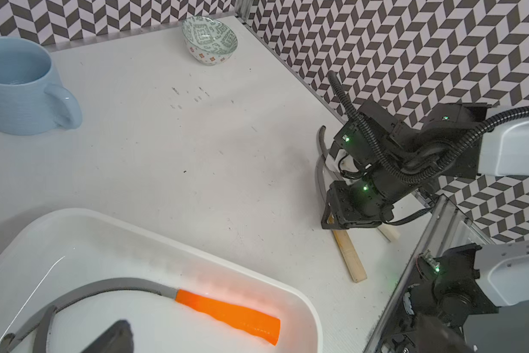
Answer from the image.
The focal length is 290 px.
To line up with the orange-handled small sickle, the gripper must shift left.
The forward offset of the orange-handled small sickle from the gripper's fingertips along the approach axis is 19cm.
